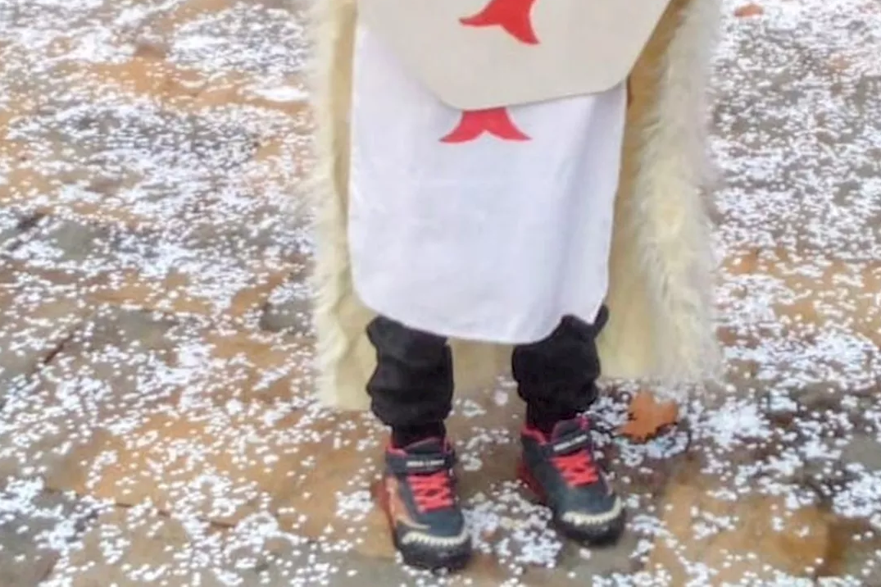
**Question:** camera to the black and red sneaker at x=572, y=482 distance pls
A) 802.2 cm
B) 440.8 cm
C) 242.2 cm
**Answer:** C

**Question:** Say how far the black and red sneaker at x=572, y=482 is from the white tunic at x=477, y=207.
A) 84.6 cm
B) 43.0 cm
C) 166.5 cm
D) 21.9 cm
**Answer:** B

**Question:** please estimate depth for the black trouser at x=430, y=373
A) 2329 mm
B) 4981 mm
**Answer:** A

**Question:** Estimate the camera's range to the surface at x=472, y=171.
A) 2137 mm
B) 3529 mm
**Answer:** A

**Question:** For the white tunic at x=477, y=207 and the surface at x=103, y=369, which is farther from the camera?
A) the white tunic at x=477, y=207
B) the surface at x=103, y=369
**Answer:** B

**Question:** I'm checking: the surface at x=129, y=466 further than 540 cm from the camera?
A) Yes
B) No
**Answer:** B

